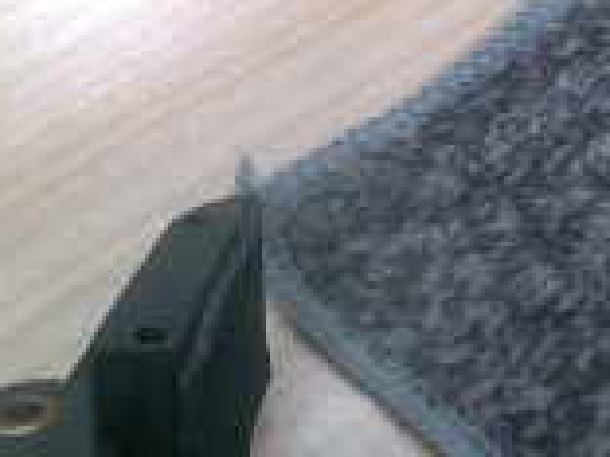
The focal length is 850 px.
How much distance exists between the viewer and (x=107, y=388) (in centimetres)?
7.2

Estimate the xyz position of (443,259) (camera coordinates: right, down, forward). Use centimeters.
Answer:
(2.1, 0.5, 12.6)

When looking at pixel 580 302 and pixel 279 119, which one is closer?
pixel 580 302

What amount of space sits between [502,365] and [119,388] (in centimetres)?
6.3

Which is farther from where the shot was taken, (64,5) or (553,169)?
(64,5)

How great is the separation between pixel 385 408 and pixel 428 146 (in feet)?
0.15

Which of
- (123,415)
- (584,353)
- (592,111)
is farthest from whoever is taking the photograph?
(592,111)

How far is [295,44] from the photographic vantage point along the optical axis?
0.494 feet

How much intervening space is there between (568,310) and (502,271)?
1.1 centimetres

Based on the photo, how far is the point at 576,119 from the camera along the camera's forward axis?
0.459 ft

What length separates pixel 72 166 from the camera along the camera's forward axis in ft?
0.45

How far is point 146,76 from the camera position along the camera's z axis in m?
0.15

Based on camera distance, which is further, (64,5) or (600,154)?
(64,5)

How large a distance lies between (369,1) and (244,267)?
0.277 feet

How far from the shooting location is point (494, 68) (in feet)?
0.48

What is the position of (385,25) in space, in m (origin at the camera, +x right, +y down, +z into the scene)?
(0.015, -0.037, 0.153)

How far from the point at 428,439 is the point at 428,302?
20 millimetres

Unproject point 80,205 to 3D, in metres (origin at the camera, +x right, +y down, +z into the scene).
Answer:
(-0.034, -0.004, 0.133)

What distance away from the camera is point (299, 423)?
0.11m

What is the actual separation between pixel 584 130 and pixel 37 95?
91mm

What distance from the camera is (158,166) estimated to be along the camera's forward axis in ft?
0.45

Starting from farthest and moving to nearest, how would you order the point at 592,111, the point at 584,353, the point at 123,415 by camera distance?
the point at 592,111 → the point at 584,353 → the point at 123,415

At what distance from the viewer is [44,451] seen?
6.3 centimetres
